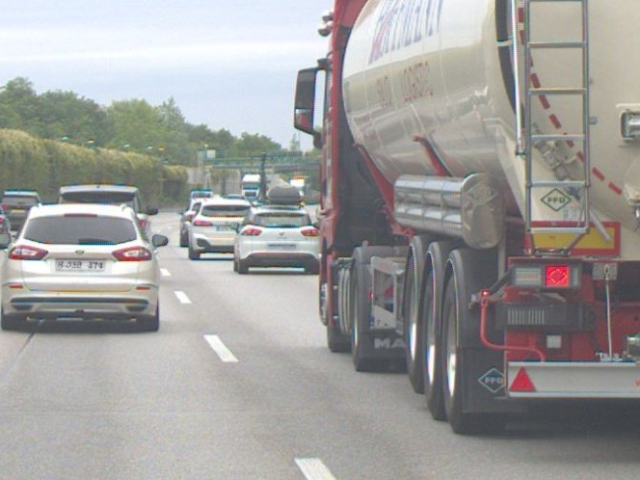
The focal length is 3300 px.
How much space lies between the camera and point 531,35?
18.6 m

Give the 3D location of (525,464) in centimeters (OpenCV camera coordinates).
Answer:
(117, 127, 1897)

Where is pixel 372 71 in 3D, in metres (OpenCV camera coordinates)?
(0.49, -1.57, 31.16)

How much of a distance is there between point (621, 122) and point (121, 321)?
19016 mm

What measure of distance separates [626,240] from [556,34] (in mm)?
1193

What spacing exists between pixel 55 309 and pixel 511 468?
1760 centimetres

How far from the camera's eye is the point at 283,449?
19851 mm

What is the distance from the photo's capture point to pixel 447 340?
919 inches

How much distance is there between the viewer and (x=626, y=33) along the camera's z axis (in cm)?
1793

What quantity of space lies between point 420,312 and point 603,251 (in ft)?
26.3

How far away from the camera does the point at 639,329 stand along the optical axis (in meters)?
18.3

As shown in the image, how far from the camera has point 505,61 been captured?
65.5ft

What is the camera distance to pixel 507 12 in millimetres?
19696

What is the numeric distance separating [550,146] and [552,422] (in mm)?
1822

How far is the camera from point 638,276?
20.5 meters

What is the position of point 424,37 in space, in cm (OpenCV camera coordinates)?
(79, -154, 2527)

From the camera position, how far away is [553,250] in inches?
773
